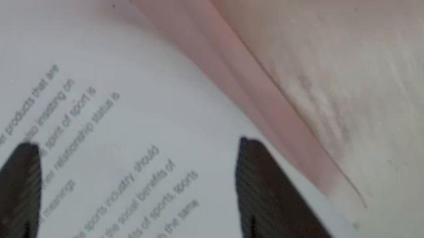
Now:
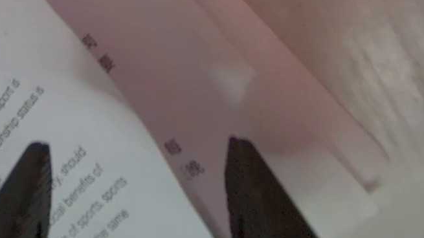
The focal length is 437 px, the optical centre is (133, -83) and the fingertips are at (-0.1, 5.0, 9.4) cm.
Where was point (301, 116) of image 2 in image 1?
[304, 167]
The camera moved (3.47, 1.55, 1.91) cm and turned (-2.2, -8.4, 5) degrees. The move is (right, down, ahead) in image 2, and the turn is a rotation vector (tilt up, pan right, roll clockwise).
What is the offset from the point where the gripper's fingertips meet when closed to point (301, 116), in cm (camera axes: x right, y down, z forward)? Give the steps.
Same point in image 1: (304, 167)
Lens distortion: small
Corrected for the turn = (304, 167) rotated by (2.2, 8.4, -5) degrees = (401, 144)
Disparity in x = 401 - 301 = 100 px
Pixels from centre = 401 - 133 = 268 px
Depth = (focal length × move right - pixels from centre × move ahead) / disparity = (437 × 3.47 - 268 × 1.91) / 100 = (1516.39 - 511.88) / 100 = 1004.51 / 100 = 10.0 cm
Right of the camera ≈ 3.9 cm
Down from the camera ≈ 4.3 cm
Offset = (right, down, depth) - fingertips = (3.9, 4.3, 10.0) - (-0.1, 5.0, 9.4) = (4.0, -0.7, 0.6) cm
Between the fingers? maybe
